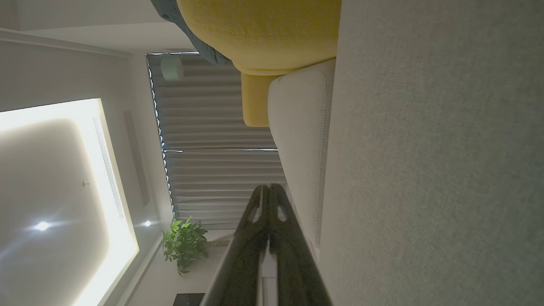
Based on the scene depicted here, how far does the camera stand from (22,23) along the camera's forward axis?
5.291ft

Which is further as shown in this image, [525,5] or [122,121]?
[122,121]

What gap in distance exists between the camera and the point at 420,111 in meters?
0.174

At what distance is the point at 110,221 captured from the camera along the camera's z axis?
3.111 meters

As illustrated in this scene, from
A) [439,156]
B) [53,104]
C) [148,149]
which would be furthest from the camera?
[148,149]

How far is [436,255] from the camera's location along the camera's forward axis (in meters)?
0.156

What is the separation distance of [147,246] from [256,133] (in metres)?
2.603

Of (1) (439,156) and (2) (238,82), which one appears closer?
(1) (439,156)

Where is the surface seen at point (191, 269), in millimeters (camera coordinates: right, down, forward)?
(-1201, 1724, 3374)

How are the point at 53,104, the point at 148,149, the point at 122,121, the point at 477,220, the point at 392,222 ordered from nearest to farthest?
the point at 477,220 → the point at 392,222 → the point at 53,104 → the point at 122,121 → the point at 148,149

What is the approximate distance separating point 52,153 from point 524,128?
10.268 ft

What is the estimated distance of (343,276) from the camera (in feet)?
1.027

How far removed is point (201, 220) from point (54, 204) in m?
2.372

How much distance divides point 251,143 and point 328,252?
3.618m

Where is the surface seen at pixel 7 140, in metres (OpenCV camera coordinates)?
(-2.135, -0.110, 1.804)

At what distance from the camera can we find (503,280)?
0.372ft

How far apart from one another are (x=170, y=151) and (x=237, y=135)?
3.754 ft

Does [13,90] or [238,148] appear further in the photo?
[238,148]

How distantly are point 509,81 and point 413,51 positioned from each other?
0.261ft

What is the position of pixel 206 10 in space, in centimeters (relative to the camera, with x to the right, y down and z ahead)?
(-12.8, -27.7, 48.0)

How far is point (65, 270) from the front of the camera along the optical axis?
227.4cm

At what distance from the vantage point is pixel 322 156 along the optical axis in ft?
2.056

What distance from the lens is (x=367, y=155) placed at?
9.82 inches
